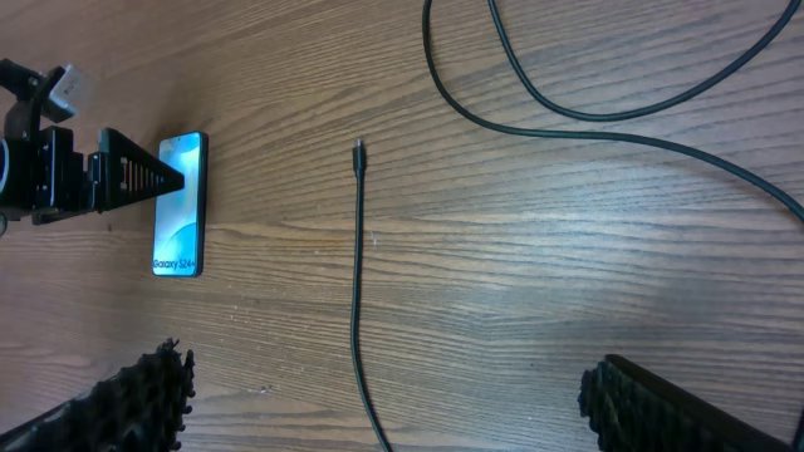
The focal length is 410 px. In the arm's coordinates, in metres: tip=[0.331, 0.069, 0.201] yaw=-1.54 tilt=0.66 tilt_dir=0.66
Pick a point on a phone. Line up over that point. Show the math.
Phone: pixel (185, 148)
Where the gripper would land: (525, 298)
Offset right in the picture: about -0.358 m
Offset up in the picture: about 0.149 m
Picture right, in the arm's axes = (cos(yaw), sin(yaw)) = (cos(-1.54), sin(-1.54)) = (0.031, -1.000)
Picture up, in the arm's axes = (-sin(yaw), cos(yaw)) = (1.000, 0.031)
Move = offset right * picture right + offset up * picture up = -0.358 * (0.031, -1.000) + 0.149 * (1.000, 0.031) = (0.138, 0.363) m
Goal = tip + move = (0.331, 0.069) + (0.138, 0.363) = (0.469, 0.432) m
Length of the move = sqrt(0.138^2 + 0.363^2) = 0.388 m
Already lined up (within 0.02 m)? 0.388 >= 0.02, so no
